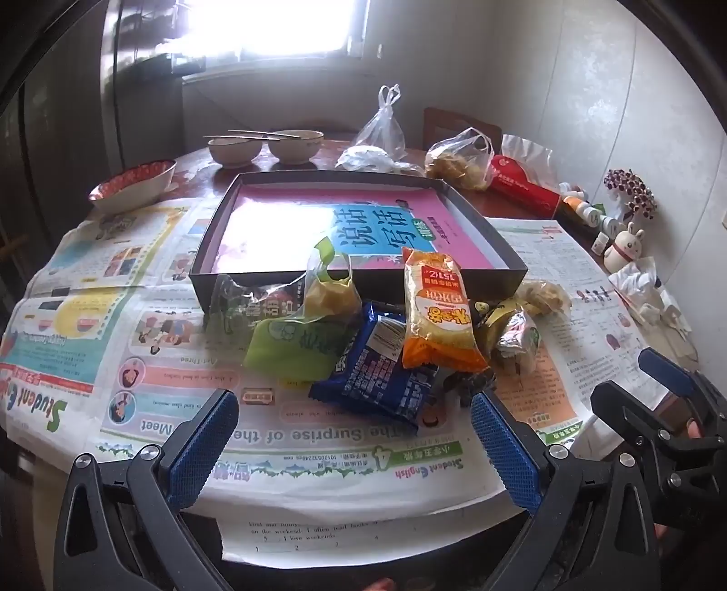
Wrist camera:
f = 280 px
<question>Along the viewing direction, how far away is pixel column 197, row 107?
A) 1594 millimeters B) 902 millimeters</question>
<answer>B)</answer>
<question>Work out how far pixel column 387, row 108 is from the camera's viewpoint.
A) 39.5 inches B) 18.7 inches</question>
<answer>B)</answer>
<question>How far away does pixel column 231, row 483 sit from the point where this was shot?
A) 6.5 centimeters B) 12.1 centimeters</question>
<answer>B)</answer>
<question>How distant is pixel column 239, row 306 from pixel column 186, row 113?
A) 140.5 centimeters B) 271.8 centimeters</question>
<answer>A)</answer>
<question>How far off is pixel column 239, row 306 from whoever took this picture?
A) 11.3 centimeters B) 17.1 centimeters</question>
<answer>B)</answer>
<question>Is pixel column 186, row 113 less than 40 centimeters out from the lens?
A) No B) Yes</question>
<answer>A)</answer>
